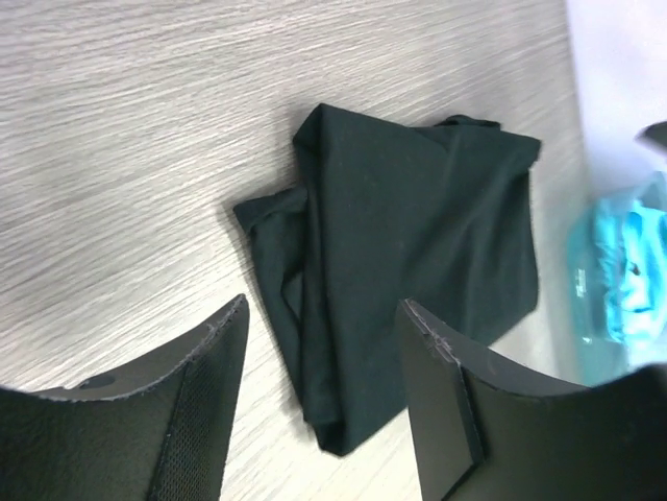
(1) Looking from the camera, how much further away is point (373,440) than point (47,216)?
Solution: Approximately 15.0 cm.
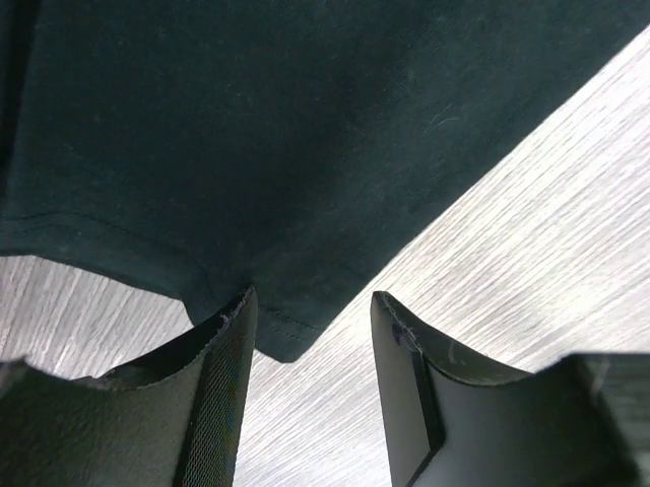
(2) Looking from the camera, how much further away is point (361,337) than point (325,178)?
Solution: Approximately 6.2 cm.
